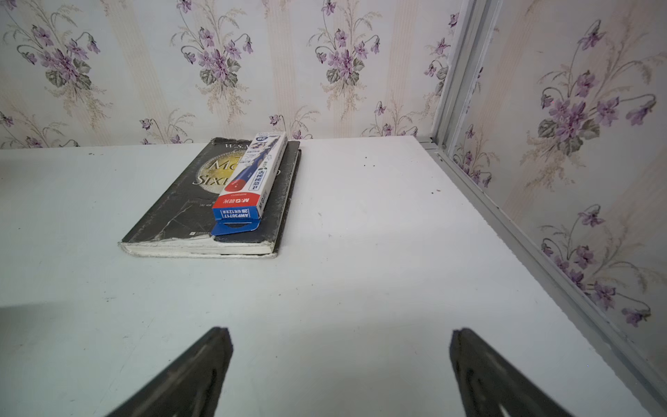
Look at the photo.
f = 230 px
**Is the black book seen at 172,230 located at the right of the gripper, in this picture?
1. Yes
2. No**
2.

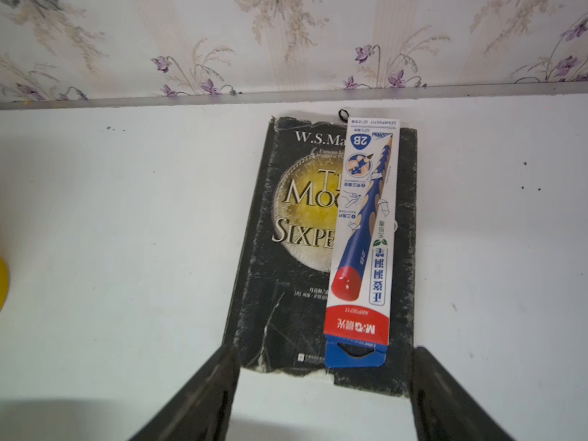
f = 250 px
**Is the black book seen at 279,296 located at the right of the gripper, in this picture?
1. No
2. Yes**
1.

